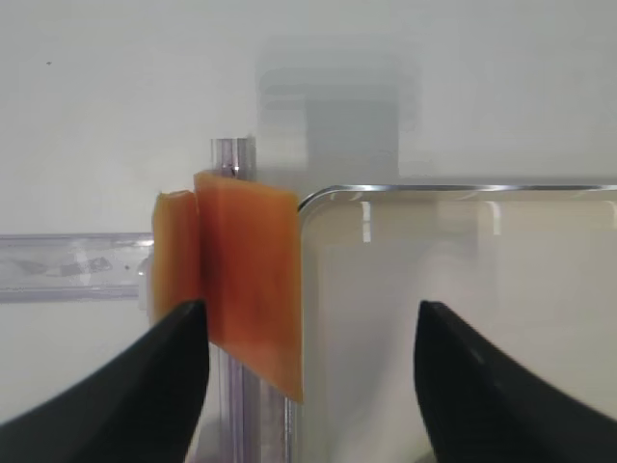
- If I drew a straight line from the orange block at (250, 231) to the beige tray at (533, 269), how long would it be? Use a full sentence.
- The 3D distance between the orange block at (250, 231) and the beige tray at (533, 269) comes to 18.0 cm.
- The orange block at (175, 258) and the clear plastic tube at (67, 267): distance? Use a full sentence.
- The estimated distance from the clear plastic tube at (67, 267) to the orange block at (175, 258) is 11.2 cm.
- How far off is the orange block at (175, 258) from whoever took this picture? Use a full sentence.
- From where the picture was taken, the orange block at (175, 258) is about 17.5 cm away.
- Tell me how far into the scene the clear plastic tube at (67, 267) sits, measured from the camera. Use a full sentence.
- The clear plastic tube at (67, 267) is at a depth of 25.3 cm.
